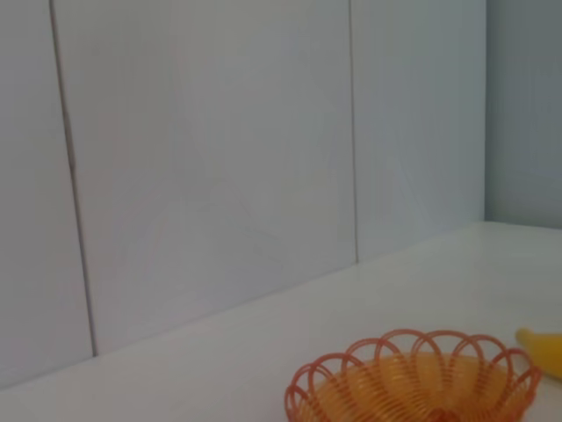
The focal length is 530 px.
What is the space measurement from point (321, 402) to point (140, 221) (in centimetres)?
26.4

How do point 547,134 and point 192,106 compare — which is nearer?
point 192,106

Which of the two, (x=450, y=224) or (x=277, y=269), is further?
(x=450, y=224)

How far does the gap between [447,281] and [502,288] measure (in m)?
0.065

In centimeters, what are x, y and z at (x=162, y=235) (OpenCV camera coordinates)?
(-11.8, 2.3, 55.7)

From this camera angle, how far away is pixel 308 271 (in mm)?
711

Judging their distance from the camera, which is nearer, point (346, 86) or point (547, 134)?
point (346, 86)

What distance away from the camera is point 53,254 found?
19.16 inches

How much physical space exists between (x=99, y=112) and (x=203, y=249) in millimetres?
183

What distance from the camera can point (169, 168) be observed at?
55.2cm

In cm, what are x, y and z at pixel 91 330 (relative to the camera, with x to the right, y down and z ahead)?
(-17.7, 11.3, 52.2)

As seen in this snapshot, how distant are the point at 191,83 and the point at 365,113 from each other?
283mm

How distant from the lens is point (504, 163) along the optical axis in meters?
0.960

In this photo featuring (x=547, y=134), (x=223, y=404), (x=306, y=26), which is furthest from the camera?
(x=547, y=134)

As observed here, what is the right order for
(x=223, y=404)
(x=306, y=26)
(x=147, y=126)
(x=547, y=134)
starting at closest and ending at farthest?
(x=223, y=404) → (x=147, y=126) → (x=306, y=26) → (x=547, y=134)

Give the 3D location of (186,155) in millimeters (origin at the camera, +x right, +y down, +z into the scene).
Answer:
(-93, -61, 563)

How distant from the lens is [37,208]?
472mm

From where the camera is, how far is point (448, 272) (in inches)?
28.40

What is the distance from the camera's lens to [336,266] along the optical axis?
29.38 inches

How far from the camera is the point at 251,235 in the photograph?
0.636m

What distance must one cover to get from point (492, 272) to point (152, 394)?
1.550ft

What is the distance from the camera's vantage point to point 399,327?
0.553m

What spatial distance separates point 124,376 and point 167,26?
336 millimetres
